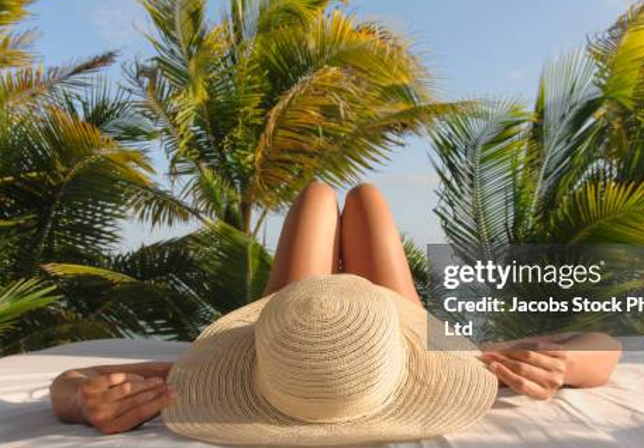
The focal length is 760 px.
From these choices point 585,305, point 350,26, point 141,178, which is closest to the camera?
point 585,305

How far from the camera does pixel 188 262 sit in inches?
217

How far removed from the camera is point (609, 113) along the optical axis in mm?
5089

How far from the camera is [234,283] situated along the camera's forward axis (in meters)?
4.94

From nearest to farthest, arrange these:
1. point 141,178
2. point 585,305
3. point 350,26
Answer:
1. point 585,305
2. point 141,178
3. point 350,26

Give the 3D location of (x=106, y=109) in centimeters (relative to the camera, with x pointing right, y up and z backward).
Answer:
(-175, 93, -620)

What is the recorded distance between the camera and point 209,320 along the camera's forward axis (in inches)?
206

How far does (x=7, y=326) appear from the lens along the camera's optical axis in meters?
4.59

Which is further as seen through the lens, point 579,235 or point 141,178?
point 141,178

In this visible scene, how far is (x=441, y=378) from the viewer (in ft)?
5.06

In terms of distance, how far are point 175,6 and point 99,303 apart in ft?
7.96

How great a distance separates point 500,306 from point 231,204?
2.28m

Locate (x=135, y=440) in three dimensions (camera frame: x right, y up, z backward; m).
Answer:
(-0.35, -0.41, -1.47)

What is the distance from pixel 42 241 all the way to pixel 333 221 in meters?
3.64

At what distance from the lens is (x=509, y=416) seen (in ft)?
5.02

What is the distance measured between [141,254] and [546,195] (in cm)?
287

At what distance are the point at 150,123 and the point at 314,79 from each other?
53.5 inches

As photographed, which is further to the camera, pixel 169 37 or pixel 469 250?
pixel 169 37

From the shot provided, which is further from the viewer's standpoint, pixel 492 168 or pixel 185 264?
pixel 185 264

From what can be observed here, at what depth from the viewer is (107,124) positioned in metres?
6.12

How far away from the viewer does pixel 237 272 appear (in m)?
4.87

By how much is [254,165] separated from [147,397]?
14.3ft

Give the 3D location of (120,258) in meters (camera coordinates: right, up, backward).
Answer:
(-1.46, -0.25, -5.58)
